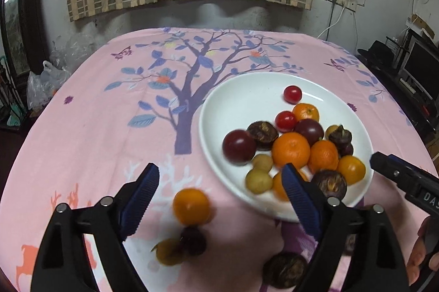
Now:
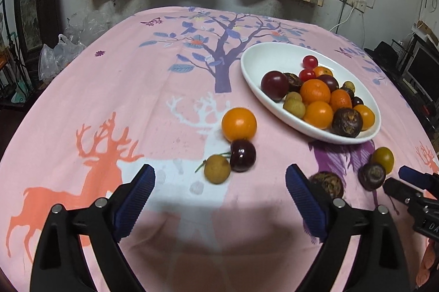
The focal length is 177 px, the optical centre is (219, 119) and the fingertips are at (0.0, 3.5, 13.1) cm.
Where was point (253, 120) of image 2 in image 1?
[206, 205]
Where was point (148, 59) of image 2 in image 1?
[111, 108]
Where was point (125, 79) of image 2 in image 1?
[87, 138]
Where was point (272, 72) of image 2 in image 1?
[234, 133]
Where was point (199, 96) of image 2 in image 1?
[157, 160]
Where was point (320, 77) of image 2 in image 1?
[299, 124]
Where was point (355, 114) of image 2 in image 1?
[338, 180]
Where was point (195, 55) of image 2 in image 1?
[159, 99]
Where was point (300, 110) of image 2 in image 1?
[264, 186]
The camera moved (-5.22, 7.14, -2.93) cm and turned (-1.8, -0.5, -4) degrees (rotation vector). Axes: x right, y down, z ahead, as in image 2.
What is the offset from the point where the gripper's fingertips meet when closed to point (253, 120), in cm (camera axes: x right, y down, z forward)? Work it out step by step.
Same point in image 1: (206, 205)
Lens distortion: too large to triangulate
Depth ~ 17.9 cm
Right of the camera = (x - centre x) * depth / focal length = (253 - 219) * 17.9 / 177 = 3.4 cm
Down from the camera = (y - centre y) * depth / focal length = (120 - 119) * 17.9 / 177 = 0.1 cm
Offset = (right, down, depth) - fingertips = (3.4, 0.1, 17.9) - (0.0, 3.5, 13.1) = (3.4, -3.4, 4.8) cm
Between the fingers? no
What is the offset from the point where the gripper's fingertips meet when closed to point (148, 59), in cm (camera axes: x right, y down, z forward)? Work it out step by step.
Same point in image 1: (111, 108)
Lens distortion: too large to triangulate
Depth ~ 29.3 cm
Right of the camera ~ -13.0 cm
Down from the camera ~ -11.1 cm
Offset = (right, down, depth) - fingertips = (-13.0, -11.1, 29.3) - (0.0, 3.5, 13.1) = (-13.0, -14.6, 16.2) cm
Between the fingers? no
